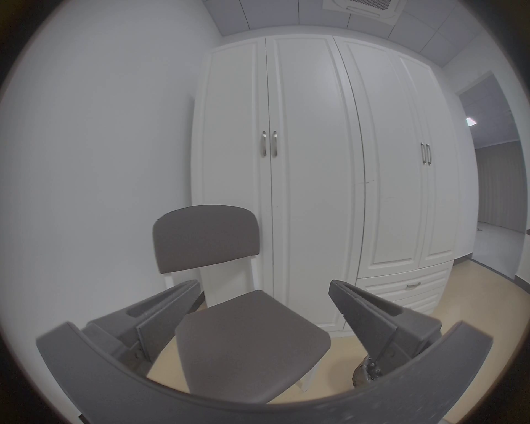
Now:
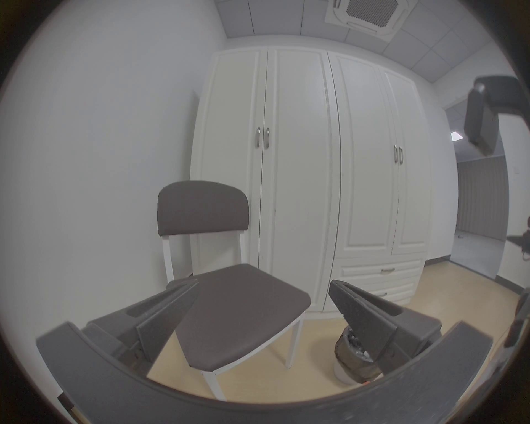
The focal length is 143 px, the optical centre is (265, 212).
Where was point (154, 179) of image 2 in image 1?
[154, 200]
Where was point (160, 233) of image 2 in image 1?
[160, 271]
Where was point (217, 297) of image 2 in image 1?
[227, 340]
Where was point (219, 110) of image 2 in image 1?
[217, 116]
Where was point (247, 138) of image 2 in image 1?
[251, 146]
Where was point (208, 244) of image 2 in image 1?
[217, 267]
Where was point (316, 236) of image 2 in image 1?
[337, 256]
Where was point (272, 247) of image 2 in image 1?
[288, 270]
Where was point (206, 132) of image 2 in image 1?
[204, 143]
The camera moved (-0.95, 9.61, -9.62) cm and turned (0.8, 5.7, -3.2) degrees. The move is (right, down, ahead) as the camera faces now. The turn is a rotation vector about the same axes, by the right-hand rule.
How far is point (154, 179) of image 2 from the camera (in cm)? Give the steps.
In image 1: (154, 200)
Lens distortion: too large to triangulate
Depth by eye ≈ 66.3 cm
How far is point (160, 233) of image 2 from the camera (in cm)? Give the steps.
In image 1: (160, 271)
Lens distortion: too large to triangulate
Depth by eye ≈ 42.3 cm
